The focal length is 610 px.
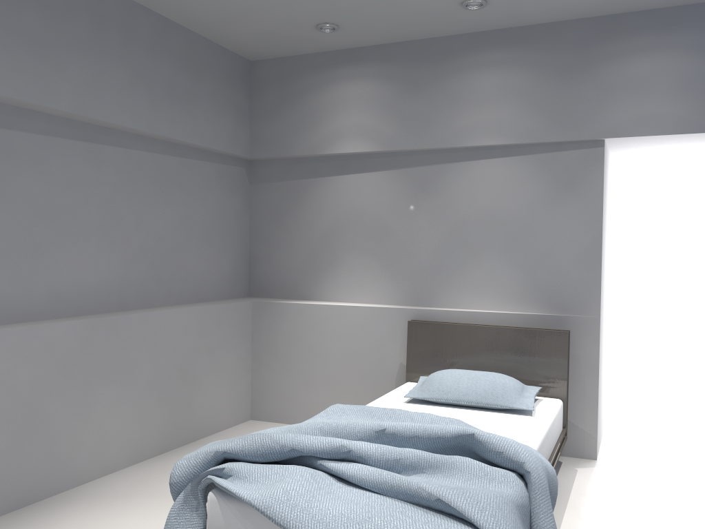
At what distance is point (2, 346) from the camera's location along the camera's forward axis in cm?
291

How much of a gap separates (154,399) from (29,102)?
6.02 ft

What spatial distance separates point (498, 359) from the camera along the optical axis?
385 centimetres

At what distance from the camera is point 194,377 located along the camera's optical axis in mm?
4066

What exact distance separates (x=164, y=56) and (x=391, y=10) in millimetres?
1450

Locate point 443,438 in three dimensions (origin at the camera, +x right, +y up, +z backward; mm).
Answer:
(362, -690, -2423)

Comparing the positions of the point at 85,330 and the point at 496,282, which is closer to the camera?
the point at 85,330

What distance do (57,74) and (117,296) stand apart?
1304mm

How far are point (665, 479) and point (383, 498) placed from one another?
2.27 meters

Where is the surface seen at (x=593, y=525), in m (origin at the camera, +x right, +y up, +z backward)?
(1.15, -1.25, -2.91)

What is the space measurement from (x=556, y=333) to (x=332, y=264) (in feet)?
5.61

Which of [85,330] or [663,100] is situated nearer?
[85,330]

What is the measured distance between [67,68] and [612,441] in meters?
4.11

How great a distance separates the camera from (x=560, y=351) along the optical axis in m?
3.69

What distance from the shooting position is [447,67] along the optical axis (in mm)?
4125

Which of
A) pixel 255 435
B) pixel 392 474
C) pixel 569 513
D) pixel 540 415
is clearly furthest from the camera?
pixel 540 415

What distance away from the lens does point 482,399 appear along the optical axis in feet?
11.0

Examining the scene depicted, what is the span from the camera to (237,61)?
4575mm

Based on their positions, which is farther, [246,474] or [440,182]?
[440,182]

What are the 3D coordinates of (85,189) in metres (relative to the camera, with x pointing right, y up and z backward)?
(-1.52, 0.43, -3.47)

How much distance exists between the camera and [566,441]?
12.7 ft

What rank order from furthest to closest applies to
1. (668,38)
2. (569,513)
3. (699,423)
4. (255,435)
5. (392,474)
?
(699,423) → (668,38) → (569,513) → (255,435) → (392,474)

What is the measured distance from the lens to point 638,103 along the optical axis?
3.66m
